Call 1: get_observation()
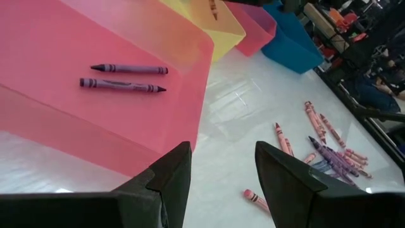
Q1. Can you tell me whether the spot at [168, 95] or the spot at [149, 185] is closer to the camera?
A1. spot at [149, 185]

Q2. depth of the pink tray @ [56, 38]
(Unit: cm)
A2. 22.1

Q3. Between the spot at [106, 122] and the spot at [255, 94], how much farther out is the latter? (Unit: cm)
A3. 17.9

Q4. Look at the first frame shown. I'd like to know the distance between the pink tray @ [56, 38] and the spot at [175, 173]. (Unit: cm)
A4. 23.6

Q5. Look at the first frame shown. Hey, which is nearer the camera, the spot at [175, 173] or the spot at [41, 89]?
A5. spot at [175, 173]

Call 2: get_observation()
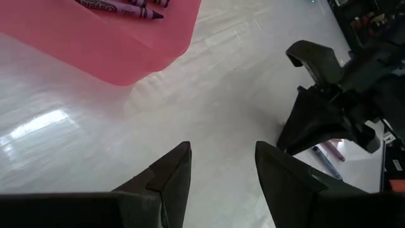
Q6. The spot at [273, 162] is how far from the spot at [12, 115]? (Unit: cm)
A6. 14.7

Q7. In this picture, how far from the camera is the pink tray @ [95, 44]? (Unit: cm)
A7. 11.8

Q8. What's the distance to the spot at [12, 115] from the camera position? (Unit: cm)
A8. 11.9

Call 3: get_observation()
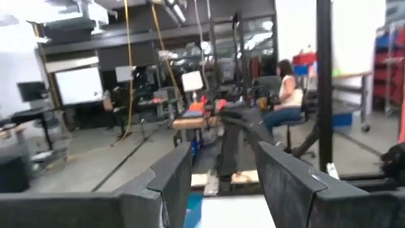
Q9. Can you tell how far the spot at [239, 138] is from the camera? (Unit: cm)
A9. 61.5

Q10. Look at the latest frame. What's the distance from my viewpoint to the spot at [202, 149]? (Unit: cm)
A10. 321.1

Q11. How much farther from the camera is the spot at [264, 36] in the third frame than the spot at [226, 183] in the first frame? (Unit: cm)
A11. 419.1

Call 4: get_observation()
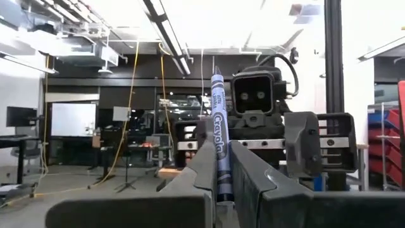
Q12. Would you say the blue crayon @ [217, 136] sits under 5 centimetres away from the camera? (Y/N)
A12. N.

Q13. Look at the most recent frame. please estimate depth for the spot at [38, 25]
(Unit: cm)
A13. 369.2

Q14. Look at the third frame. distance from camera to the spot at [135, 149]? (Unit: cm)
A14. 392.7

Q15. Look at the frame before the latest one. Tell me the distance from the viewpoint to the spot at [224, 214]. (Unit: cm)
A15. 70.8

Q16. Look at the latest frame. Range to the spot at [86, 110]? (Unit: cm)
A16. 483.9

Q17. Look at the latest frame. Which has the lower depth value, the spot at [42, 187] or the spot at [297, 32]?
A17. spot at [42, 187]

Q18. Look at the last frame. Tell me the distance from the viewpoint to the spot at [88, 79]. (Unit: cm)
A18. 492.0

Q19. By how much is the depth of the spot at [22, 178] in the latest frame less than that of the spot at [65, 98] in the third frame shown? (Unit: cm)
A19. 135.7

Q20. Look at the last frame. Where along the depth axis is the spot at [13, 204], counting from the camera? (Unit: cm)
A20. 295.7

